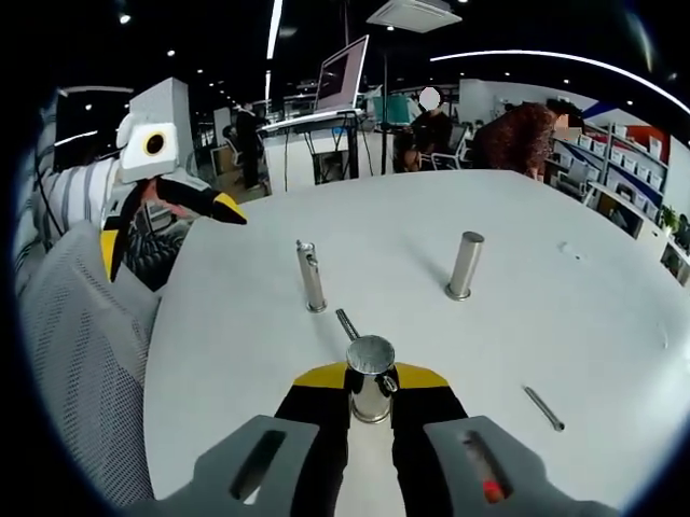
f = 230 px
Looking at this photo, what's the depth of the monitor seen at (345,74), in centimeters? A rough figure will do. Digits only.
51

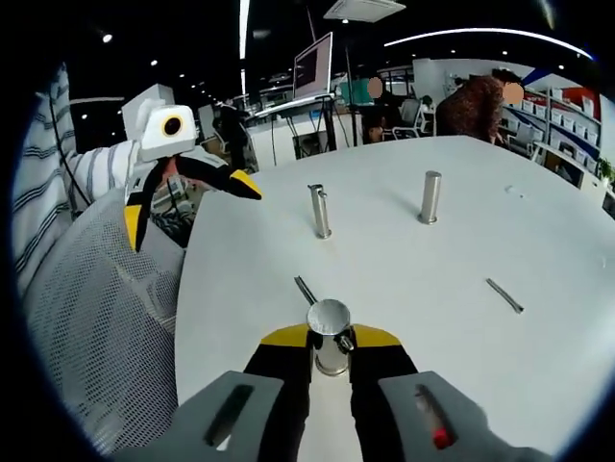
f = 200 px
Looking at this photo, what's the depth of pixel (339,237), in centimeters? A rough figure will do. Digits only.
24

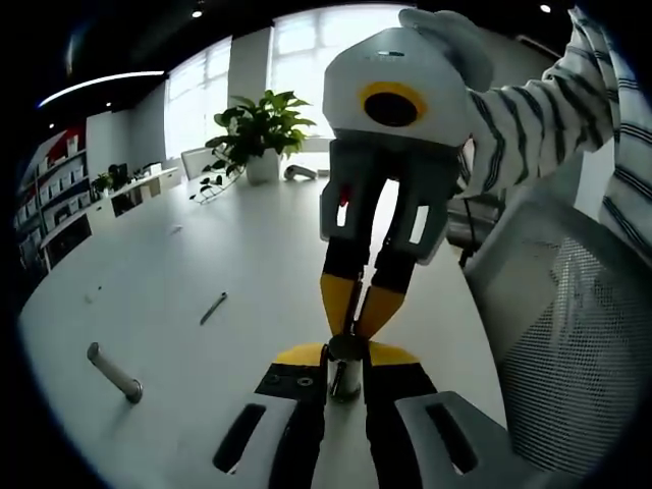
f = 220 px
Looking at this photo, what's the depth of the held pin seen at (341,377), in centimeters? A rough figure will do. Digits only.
12

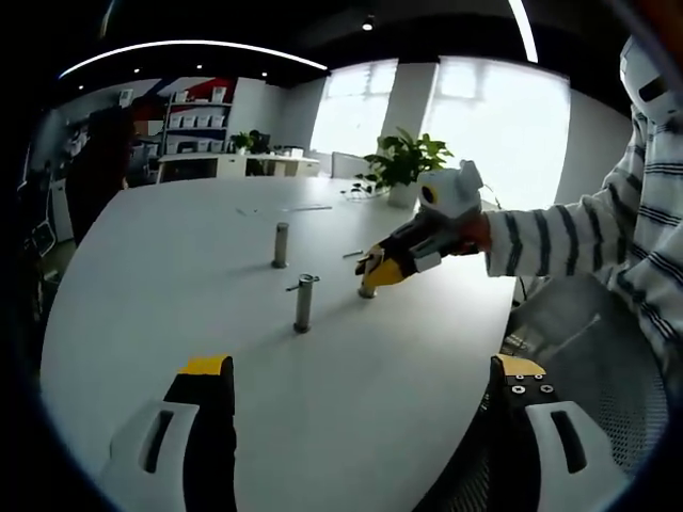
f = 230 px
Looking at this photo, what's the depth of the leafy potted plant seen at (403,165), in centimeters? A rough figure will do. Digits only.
90

